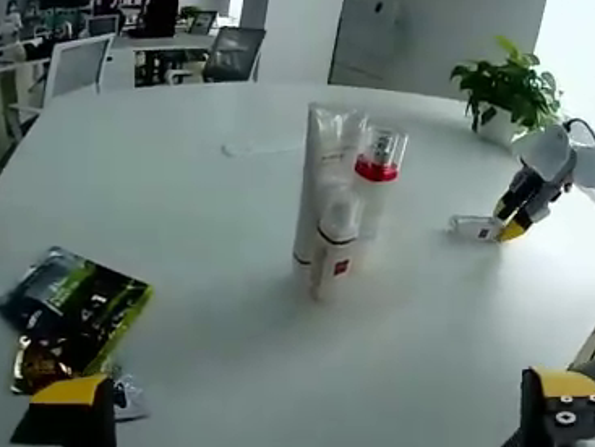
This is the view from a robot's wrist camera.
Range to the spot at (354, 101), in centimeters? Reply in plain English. From the lens, the spot at (354, 101) is about 108.3 cm away.
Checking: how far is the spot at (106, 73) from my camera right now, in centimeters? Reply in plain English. The spot at (106, 73) sits 184.4 cm from the camera.
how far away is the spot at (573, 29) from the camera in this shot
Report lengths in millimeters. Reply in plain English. Seen from the camera, the spot at (573, 29) lies at a depth of 1529 mm.
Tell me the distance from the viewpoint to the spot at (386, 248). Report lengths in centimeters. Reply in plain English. From where the picture was taken, the spot at (386, 248) is about 42.0 cm away.
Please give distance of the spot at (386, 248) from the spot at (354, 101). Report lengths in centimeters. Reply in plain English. Measured point to point, the spot at (386, 248) and the spot at (354, 101) are 80.0 cm apart.
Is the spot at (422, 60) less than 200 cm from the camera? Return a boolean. False
